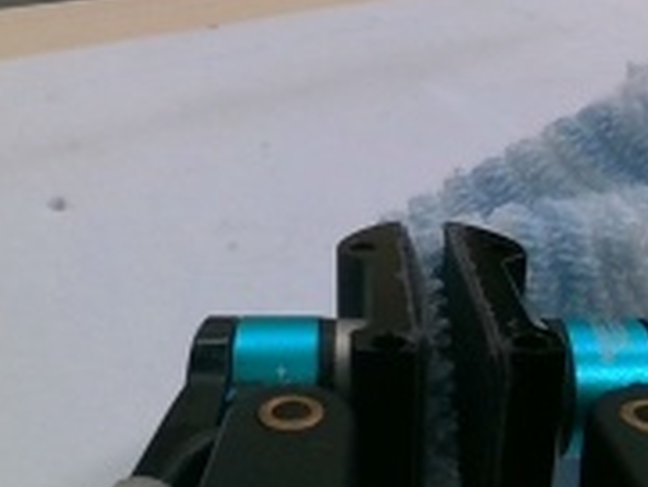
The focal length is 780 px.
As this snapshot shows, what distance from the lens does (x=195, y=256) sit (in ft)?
0.822

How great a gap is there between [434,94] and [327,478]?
32.1 centimetres

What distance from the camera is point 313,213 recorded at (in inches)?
11.01

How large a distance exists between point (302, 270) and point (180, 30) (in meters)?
0.162

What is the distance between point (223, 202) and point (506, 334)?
0.200 m

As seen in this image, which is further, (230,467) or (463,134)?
(463,134)

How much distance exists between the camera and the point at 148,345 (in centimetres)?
21.9

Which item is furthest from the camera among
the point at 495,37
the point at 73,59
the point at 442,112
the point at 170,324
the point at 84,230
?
the point at 495,37

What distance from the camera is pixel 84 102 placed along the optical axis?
0.303m

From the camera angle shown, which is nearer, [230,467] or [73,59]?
[230,467]

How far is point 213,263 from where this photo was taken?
0.818 ft

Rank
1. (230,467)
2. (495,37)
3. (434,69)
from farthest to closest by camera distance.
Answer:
(495,37), (434,69), (230,467)

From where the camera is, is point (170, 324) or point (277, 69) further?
point (277, 69)

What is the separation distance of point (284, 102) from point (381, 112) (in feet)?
0.141

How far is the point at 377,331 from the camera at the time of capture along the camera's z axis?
85 millimetres

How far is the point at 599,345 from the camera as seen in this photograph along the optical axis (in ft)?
0.276

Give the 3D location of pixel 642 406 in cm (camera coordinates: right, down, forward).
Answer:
(3.0, 1.5, 7.2)

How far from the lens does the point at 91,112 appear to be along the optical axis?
11.74 inches

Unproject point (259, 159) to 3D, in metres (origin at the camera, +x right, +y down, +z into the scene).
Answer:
(-0.024, -0.032, 0.297)

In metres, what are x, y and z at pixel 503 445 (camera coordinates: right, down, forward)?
(0.019, 0.021, 0.081)

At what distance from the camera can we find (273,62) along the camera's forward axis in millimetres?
357

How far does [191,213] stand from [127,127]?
0.054 metres

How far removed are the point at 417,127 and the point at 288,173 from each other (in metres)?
0.075
